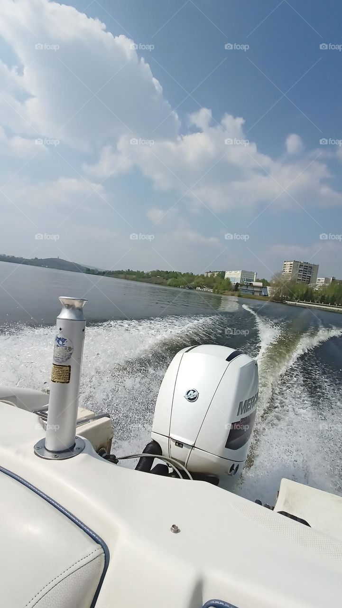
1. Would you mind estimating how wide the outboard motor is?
0.441 meters.
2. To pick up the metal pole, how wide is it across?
0.076 meters.
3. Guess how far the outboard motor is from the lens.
1.572 meters.
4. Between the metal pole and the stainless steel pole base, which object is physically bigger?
The metal pole.
